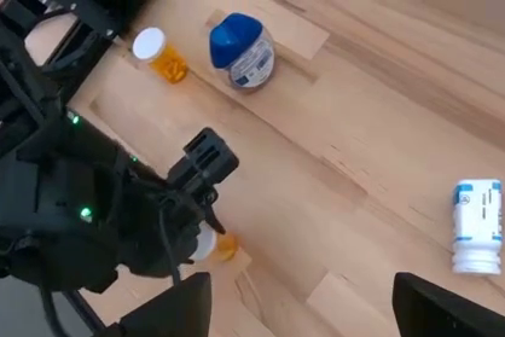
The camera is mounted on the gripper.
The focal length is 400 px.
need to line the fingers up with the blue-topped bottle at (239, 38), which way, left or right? left
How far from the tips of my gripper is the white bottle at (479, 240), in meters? 0.283 meters
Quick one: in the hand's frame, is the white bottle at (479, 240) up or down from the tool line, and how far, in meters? 0.078 meters down
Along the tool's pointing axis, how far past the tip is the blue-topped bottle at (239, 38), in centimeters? 36.9 centimeters
